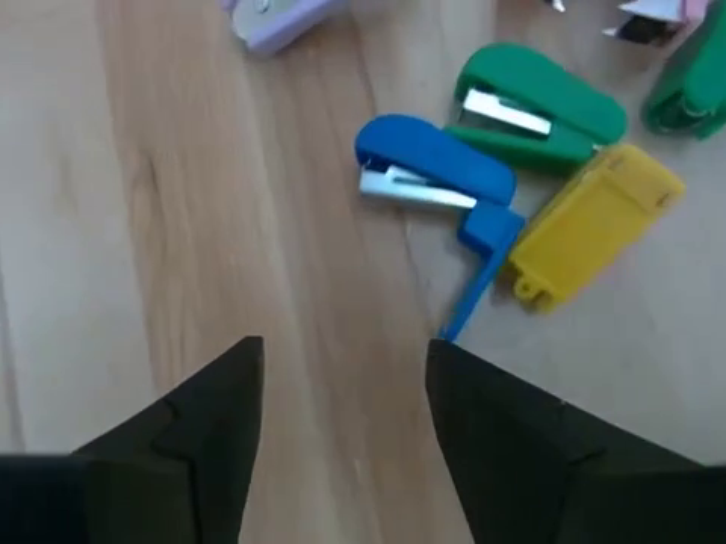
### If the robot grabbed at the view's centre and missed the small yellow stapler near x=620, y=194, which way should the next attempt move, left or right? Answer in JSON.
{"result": "right"}

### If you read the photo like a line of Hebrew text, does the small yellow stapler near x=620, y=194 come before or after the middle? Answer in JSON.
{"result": "before"}

